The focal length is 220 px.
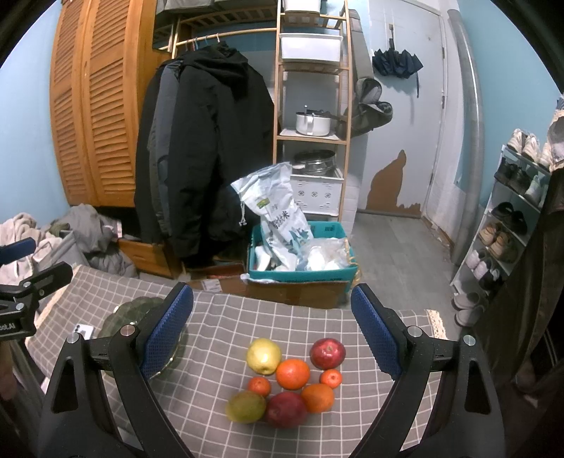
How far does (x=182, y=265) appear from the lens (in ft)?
3.56

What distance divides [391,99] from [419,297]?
1.35 m

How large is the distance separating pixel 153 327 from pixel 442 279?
1493 millimetres

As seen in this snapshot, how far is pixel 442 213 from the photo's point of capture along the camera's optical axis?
139.7cm

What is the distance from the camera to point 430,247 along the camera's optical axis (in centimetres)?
130.5

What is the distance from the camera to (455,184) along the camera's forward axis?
48.25 inches

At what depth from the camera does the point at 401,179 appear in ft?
5.05

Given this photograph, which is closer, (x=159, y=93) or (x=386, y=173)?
(x=159, y=93)

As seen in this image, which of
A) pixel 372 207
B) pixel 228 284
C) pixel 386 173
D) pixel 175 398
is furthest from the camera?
pixel 372 207

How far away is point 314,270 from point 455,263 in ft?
4.12

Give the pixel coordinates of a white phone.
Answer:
[83, 331]

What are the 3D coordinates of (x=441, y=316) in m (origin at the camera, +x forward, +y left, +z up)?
(0.807, -0.881, -0.460)

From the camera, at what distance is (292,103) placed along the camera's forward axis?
3.153 ft

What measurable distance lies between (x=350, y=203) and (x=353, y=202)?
0.075ft

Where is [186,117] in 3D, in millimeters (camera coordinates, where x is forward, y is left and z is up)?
(584, 272, 348)

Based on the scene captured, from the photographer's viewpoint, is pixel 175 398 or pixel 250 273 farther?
pixel 250 273

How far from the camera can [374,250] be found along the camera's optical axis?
51.40 inches

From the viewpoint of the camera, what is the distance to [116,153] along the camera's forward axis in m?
0.71

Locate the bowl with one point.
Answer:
(141, 310)
